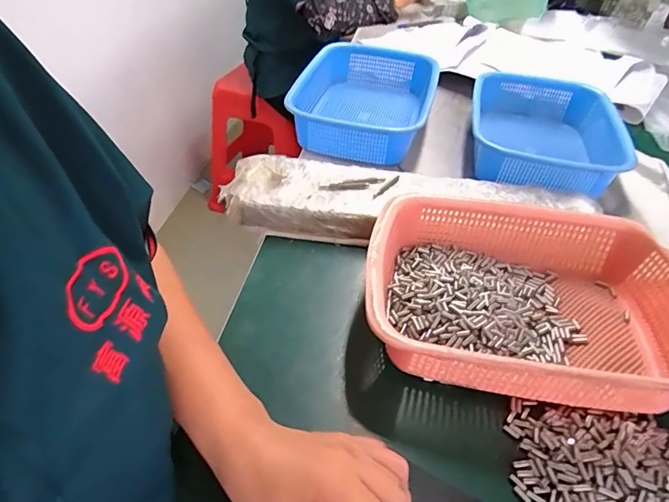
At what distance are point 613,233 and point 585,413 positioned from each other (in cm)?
20.1

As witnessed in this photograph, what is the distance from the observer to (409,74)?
31.51 inches

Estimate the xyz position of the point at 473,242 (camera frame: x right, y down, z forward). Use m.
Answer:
(0.159, -0.010, 0.524)

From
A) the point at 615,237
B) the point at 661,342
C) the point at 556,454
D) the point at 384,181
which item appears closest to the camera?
the point at 556,454

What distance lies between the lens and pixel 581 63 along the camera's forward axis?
105.2cm

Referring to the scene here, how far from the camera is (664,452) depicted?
36.4 cm

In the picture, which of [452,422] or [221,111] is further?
[221,111]

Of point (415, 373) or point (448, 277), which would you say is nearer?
point (415, 373)

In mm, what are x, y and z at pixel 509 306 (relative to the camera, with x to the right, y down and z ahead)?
(171, 54, 452)

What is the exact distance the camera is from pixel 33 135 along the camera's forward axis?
0.21 meters

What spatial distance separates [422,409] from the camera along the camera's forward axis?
1.310 feet

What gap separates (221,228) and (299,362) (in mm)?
1361

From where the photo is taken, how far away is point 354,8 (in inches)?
43.14

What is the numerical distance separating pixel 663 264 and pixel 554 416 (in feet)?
0.65

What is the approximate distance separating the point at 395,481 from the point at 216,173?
141.3 cm

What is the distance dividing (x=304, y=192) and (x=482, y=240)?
0.21m

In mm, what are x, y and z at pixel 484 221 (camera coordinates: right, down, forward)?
(165, -32, 508)

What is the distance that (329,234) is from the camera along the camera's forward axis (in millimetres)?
542

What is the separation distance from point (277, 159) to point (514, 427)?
1.315 ft

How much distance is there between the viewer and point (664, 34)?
108.3 centimetres

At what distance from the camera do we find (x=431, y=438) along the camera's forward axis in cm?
38.2

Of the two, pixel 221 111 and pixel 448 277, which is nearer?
pixel 448 277

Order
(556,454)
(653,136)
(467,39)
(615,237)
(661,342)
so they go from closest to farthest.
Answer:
(556,454) < (661,342) < (615,237) < (653,136) < (467,39)
